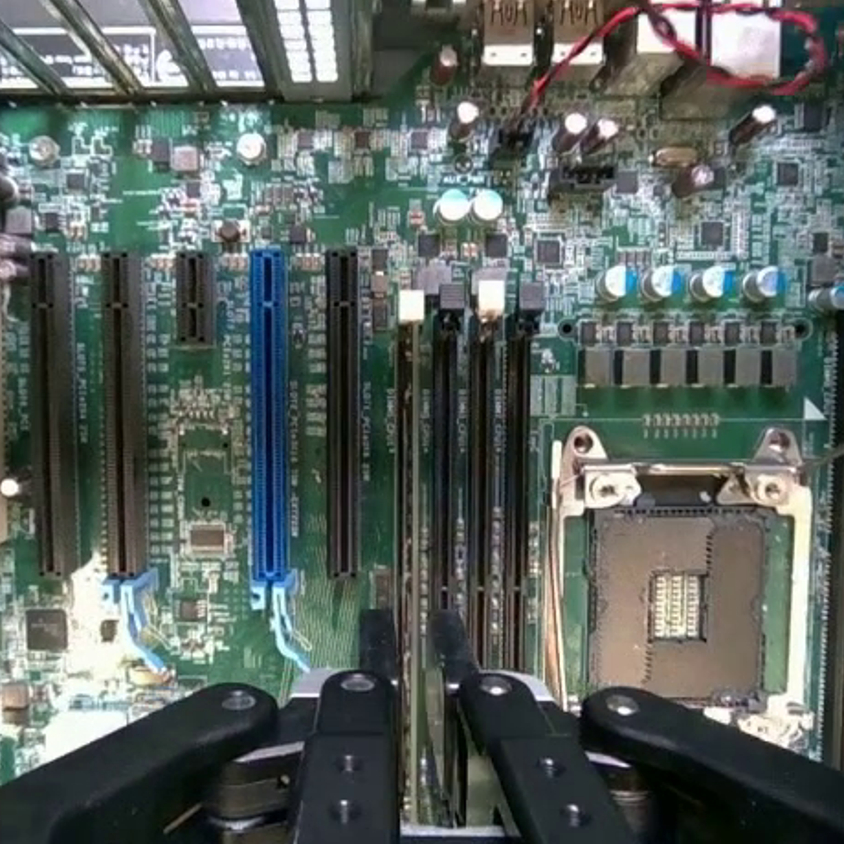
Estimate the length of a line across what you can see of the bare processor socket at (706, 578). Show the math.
Physical size ≈ 7.5 cm
Edge pixels: (552, 573), (807, 582)
Size in the image = √((807 − 552)² + (582 − 573)²) = 255 px
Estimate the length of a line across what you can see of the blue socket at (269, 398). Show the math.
Physical size ≈ 9.2 cm
Edge pixels: (269, 248), (269, 588)
Size in the image = 588 − 248 = 340 px
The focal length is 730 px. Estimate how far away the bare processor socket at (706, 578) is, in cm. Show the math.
Distance = focal length × physical size ÷ size in the image = 730 × 7.5 ÷ 255 = 21.5 cm
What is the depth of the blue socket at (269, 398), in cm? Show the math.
Distance = focal length × physical size ÷ size in the image = 730 × 9.2 ÷ 340 = 19.8 cm
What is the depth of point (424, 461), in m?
0.203
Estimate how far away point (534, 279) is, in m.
0.201
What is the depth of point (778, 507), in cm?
20.3
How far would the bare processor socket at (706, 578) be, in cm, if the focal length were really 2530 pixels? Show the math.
Distance = focal length × physical size ÷ size in the image = 2530 × 7.5 ÷ 255 = 74.4 cm
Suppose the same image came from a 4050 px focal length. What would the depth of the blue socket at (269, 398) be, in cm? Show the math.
Distance = focal length × physical size ÷ size in the image = 4050 × 9.2 ÷ 340 = 109.6 cm
